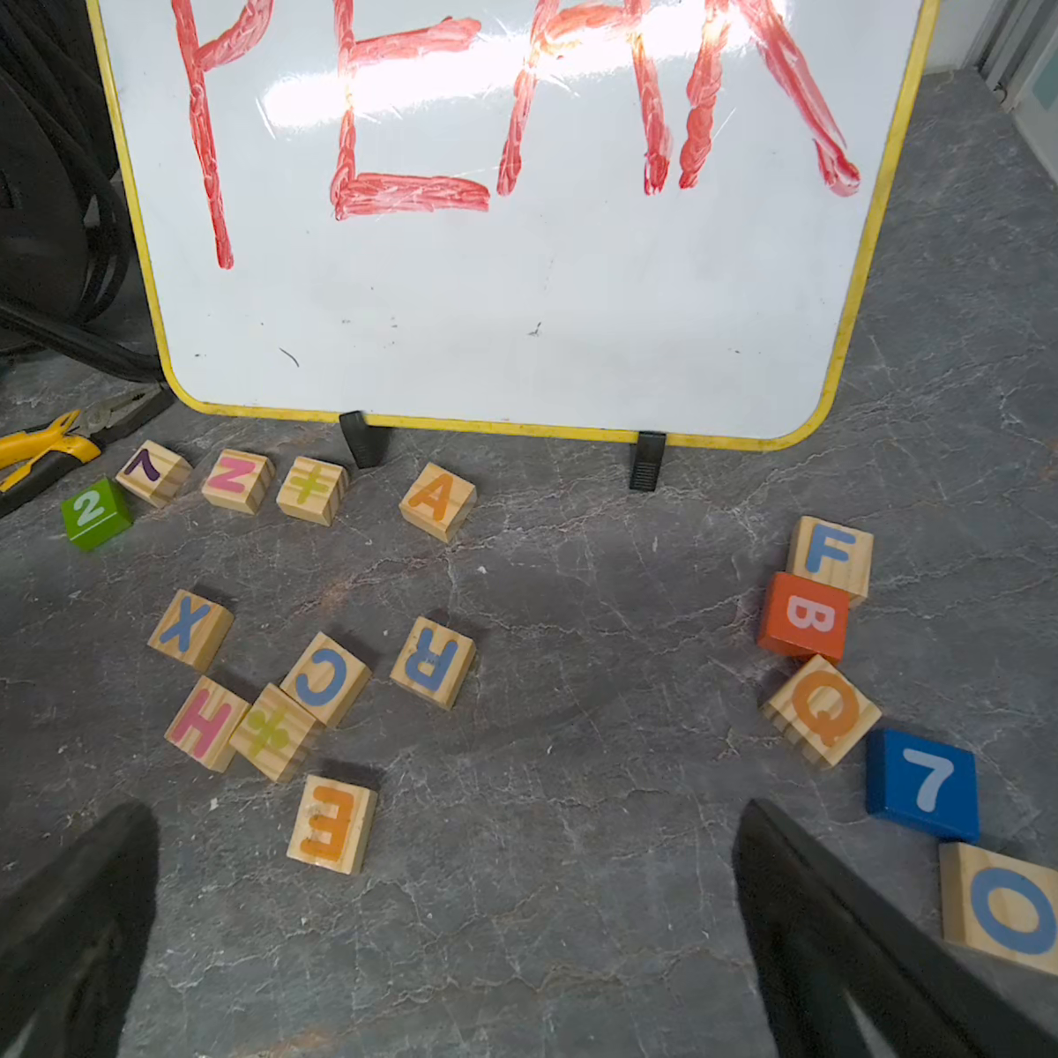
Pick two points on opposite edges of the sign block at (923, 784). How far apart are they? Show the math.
True size ≈ 3.2 cm
Opposite edges: (911, 827), (936, 741)
Size in pixels = √((936 − 911)² + (827 − 741)²) = 90 px
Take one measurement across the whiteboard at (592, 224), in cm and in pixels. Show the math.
True size ≈ 35.5 cm
Opposite edges: (136, 224), (878, 224)
Size in pixels = 878 − 136 = 742 px
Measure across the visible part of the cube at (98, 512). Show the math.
True size ≈ 3.6 cm
Opposite edges: (67, 532), (123, 498)
Size in pixels = √((123 − 67)² + (532 − 498)²) = 66 px
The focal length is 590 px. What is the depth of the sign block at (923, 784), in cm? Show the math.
Depth = focal length × true size ÷ size in pixels = 590 × 3.2 ÷ 90 = 21.0 cm
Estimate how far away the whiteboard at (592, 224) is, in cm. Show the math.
Depth = focal length × true size ÷ size in pixels = 590 × 35.5 ÷ 742 = 28.2 cm
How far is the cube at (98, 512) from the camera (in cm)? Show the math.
Depth = focal length × true size ÷ size in pixels = 590 × 3.6 ÷ 66 = 32.2 cm
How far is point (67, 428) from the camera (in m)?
0.376
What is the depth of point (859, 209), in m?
0.247
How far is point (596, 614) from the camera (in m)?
0.285
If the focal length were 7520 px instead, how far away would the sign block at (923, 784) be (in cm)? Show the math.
Depth = focal length × true size ÷ size in pixels = 7520 × 3.2 ÷ 90 = 267.4 cm
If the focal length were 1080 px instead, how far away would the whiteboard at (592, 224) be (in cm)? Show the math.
Depth = focal length × true size ÷ size in pixels = 1080 × 35.5 ÷ 742 = 51.7 cm
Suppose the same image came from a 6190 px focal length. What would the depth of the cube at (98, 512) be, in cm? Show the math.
Depth = focal length × true size ÷ size in pixels = 6190 × 3.6 ÷ 66 = 337.6 cm
